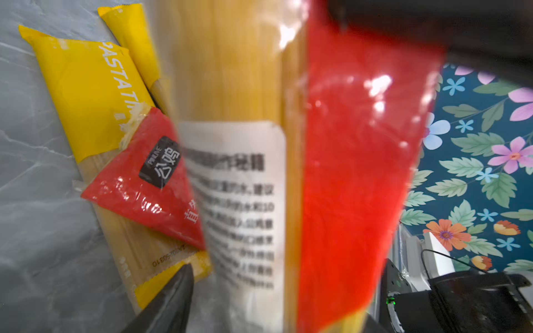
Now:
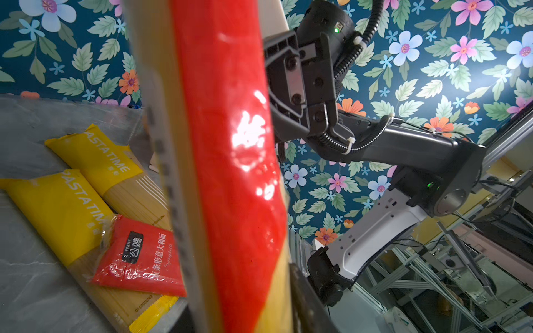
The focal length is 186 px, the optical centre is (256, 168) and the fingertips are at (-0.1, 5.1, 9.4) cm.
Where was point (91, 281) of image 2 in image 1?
[83, 195]
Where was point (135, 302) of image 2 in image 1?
[156, 249]
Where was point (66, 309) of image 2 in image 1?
[64, 225]
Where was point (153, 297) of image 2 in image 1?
[185, 249]
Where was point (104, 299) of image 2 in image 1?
[110, 228]
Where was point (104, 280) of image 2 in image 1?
[103, 199]
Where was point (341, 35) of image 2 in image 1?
out of view
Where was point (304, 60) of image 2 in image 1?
out of view
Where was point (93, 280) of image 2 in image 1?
[84, 194]
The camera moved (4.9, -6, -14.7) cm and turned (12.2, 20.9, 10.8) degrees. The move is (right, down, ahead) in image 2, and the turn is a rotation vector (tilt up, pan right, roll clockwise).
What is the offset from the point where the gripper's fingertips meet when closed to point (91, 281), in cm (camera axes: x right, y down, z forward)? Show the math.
Same point in image 1: (83, 195)
Lens distortion: small
With the camera's turn undone = (83, 195) rotated by (-12.2, -20.9, -10.8) degrees = (-140, 344)
Disparity in x = -140 − 91 = -231 px
Pixels from centre = -140 − 256 = -396 px
Depth = (focal length × move right − pixels from centre × move ahead) ÷ disparity = (186 × 4.9 − (-396) × (-14.7)) ÷ (-231) = (911.4 − 5821.2) ÷ (-231) = -4909.8 ÷ (-231) = 21.3 cm
Right of the camera ≈ -18.9 cm
Down from the camera ≈ 12.1 cm
Offset = (right, down, depth) − fingertips = (-18.9, 12.1, 21.3) − (-0.1, 5.1, 9.4) = (-18.8, 7.0, 11.9) cm
Between the fingers? no
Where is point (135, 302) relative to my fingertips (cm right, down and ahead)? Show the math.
Same point in image 1: (156, 249)
Lens distortion: small
With the camera's turn undone = (156, 249) rotated by (-12.2, -20.9, -10.8) degrees = (43, 382)
Disparity in x = 43 − 135 = -92 px
Pixels from centre = 43 − 256 = -213 px
Depth = (focal length × move right − pixels from centre × move ahead) ÷ disparity = (186 × 4.9 − (-213) × (-14.7)) ÷ (-92) = (911.4 − 3131.1) ÷ (-92) = -2219.7 ÷ (-92) = 24.1 cm
Right of the camera ≈ -15.6 cm
Down from the camera ≈ 16.2 cm
Offset = (right, down, depth) − fingertips = (-15.6, 16.2, 24.1) − (-0.1, 5.1, 9.4) = (-15.5, 11.1, 14.7) cm
Between the fingers? no
